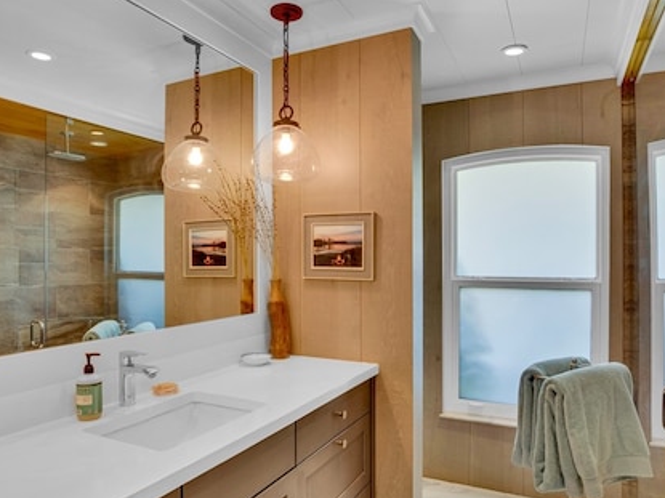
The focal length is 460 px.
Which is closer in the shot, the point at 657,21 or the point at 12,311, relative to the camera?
the point at 12,311

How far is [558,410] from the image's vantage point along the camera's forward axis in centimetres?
189

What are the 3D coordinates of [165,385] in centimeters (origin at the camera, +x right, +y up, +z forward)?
(-62, -51, 172)

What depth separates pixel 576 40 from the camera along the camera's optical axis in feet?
7.96

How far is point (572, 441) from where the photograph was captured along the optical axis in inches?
73.8

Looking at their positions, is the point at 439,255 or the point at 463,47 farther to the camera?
the point at 439,255

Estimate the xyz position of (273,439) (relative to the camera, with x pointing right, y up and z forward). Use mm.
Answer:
(-190, -609, 1467)

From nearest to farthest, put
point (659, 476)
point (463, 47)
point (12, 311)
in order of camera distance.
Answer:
point (12, 311)
point (659, 476)
point (463, 47)

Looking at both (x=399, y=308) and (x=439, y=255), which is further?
(x=439, y=255)

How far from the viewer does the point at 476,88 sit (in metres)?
3.00

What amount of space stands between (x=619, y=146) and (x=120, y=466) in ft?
9.44

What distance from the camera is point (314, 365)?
2.15 metres

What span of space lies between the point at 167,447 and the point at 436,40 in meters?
2.24

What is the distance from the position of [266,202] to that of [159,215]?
27.0 inches

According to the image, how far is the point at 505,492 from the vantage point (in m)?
2.83

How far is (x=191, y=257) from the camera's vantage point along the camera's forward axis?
6.58 feet

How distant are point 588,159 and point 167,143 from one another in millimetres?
2336

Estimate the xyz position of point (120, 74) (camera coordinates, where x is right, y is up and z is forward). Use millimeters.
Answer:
(-775, 638, 1710)

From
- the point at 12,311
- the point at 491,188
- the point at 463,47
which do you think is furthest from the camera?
the point at 491,188

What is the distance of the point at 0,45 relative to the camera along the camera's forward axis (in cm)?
133

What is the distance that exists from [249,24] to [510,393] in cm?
256

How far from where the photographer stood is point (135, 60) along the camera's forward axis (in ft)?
5.79

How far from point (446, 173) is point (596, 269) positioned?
106 cm
